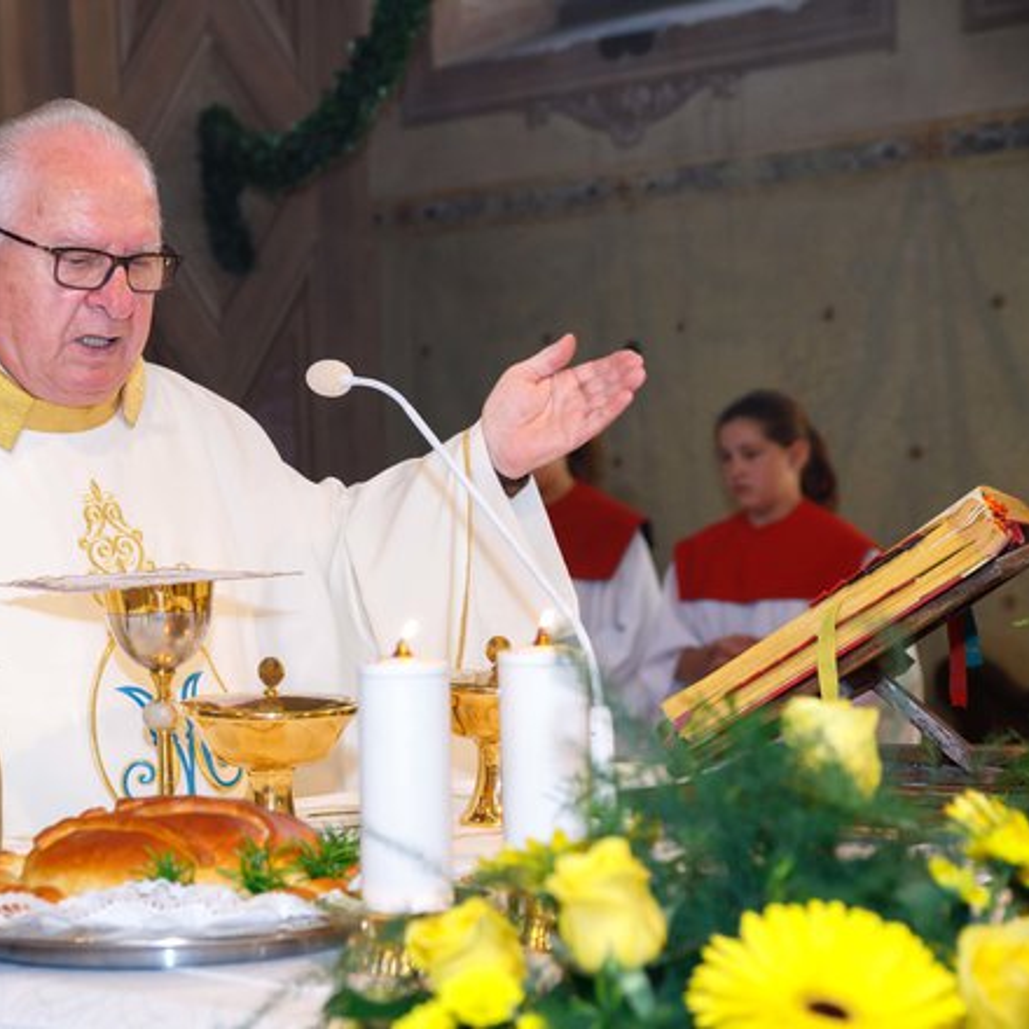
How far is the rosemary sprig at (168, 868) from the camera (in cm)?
185.7
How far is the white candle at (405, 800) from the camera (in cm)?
169.6
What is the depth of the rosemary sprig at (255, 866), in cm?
186.3
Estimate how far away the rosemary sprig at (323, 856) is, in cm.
193.2
